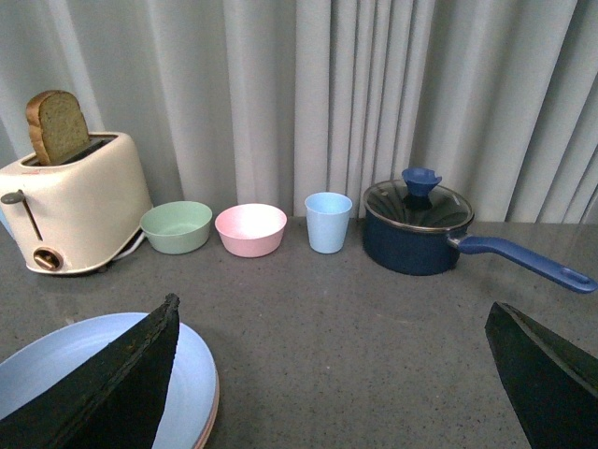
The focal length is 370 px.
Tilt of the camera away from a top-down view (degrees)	61°
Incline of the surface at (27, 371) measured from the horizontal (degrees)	52°
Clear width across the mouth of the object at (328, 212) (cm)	6.7 centimetres
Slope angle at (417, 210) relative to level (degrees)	4°
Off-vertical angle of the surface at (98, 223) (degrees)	3°
